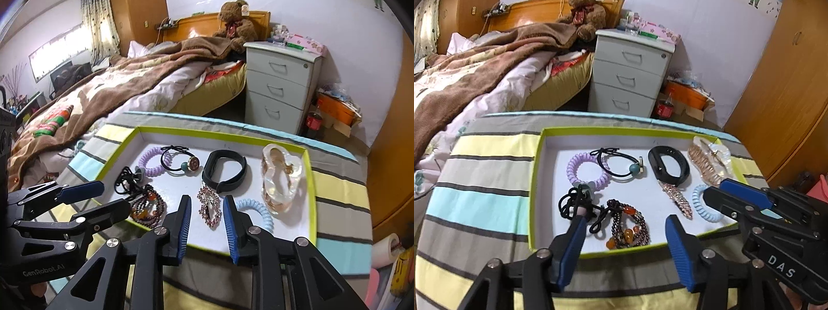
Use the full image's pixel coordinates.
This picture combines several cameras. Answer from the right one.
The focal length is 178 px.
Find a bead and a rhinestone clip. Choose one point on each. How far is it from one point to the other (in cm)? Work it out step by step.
Bead: pixel (624, 166), depth ≈ 23.1 cm
Rhinestone clip: pixel (678, 199), depth ≈ 21.1 cm
Gap in the image plane ≈ 7.8 cm
Depth gap = 23.1 − 21.1 = 2.0 cm
Straight-line distance = √(gap in the image plane² + depth gap²) = √(7.8² + 2.0²) = 8.1 cm
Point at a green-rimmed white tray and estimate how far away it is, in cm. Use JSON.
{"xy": [536, 176], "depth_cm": 16.7}
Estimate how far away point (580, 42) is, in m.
0.787
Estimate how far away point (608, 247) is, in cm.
15.7
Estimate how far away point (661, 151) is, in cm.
25.5
